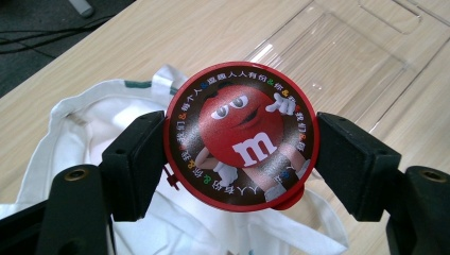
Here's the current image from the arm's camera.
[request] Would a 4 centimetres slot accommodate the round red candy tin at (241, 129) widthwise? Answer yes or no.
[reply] no
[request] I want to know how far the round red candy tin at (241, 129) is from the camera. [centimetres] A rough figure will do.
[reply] Estimated at 9 centimetres.
